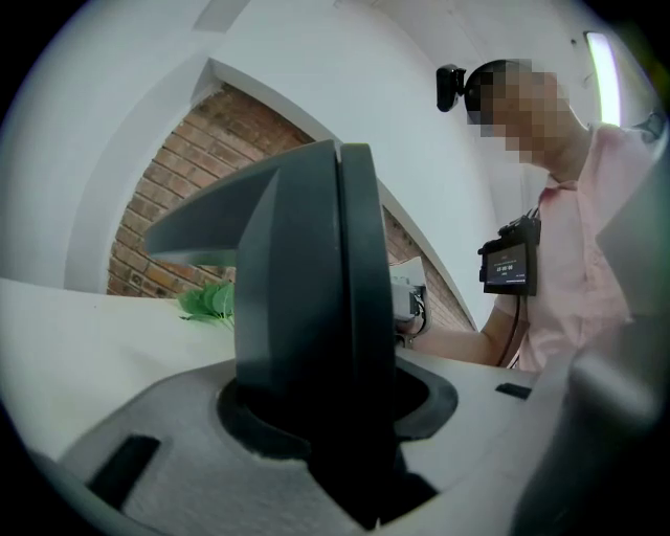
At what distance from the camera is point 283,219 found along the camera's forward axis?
0.219 feet

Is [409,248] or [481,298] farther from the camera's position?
[481,298]

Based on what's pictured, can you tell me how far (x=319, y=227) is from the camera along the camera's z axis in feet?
0.210

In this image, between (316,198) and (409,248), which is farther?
(409,248)

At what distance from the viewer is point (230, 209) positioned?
0.244 ft

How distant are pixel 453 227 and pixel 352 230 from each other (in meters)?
1.239

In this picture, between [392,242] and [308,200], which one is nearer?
[308,200]

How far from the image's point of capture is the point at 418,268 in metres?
0.197

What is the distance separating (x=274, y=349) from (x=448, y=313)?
6.633 ft

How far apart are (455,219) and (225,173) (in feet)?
4.420

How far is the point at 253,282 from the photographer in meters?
0.063

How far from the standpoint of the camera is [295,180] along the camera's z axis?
70 millimetres

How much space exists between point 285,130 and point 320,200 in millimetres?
683

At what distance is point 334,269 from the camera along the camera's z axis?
61 mm

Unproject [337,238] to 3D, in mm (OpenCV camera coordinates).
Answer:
(1, -11, 63)

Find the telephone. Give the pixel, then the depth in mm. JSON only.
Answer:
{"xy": [309, 314], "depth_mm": 58}

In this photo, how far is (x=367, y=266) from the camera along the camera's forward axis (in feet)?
0.201

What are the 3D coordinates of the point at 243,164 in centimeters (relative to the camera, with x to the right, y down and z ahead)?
(-32.2, -35.4, 45.3)
